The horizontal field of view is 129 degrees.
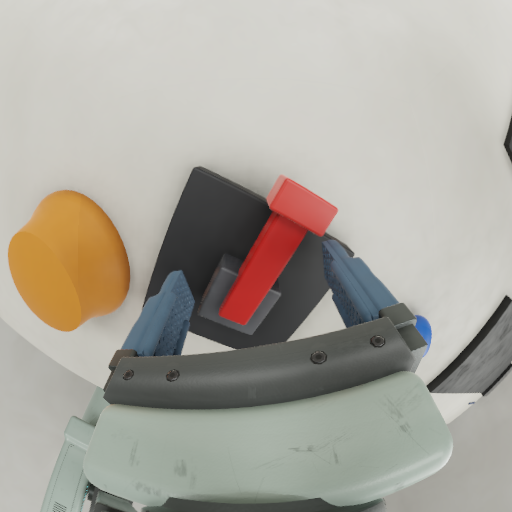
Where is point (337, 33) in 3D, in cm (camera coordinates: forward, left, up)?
(11.3, -6.7, 18.3)

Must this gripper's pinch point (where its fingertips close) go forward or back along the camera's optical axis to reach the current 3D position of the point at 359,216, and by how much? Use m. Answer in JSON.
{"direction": "forward", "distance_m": 0.030}

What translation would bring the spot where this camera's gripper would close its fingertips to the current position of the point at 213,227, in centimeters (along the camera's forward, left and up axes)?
(1.1, 3.0, 3.3)

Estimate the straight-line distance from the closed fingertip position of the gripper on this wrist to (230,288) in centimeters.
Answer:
2.0

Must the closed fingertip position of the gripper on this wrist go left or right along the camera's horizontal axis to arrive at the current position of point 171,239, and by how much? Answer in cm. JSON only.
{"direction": "left", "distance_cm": 6.4}

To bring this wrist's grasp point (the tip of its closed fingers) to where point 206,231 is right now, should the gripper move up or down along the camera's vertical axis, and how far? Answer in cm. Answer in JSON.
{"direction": "up", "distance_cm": 3.0}

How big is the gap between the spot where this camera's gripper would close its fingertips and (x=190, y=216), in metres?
0.06

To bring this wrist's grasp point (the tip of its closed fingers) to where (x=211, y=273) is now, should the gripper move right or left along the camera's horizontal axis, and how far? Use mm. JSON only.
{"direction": "left", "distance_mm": 35}

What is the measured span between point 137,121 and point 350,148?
17.4 centimetres

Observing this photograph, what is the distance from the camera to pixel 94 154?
151mm

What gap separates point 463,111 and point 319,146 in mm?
185

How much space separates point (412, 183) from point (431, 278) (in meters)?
0.12

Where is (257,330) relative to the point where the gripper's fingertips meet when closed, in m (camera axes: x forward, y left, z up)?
(0.055, -0.003, -0.059)

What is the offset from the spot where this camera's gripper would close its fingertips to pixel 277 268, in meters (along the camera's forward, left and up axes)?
(-0.011, -0.015, 0.004)

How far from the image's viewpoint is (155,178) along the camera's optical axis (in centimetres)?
16.5

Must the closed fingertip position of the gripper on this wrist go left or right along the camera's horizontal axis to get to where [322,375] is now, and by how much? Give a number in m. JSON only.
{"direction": "right", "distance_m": 0.018}

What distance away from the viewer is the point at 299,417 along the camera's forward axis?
41 millimetres

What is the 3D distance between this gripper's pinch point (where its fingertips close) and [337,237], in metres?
0.09

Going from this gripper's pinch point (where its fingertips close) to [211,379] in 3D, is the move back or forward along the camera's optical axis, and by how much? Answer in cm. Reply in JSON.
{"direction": "back", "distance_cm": 9.7}

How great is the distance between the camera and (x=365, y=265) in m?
0.11
